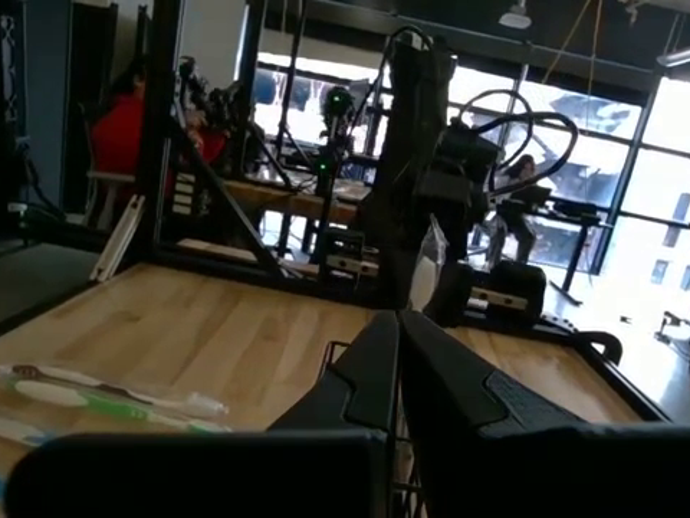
the depth at the spot at (227, 66)? -> Its depth is about 11.5 ft.
Please determine whether the spot at (174, 202) is closer to the camera than the spot at (605, 163). -> Yes
What depth would a depth sensor at the camera report for the spot at (354, 51)? -> Maybe 13.3 ft.
Depth reading at the spot at (131, 220)? -> Its depth is about 2.4 ft.
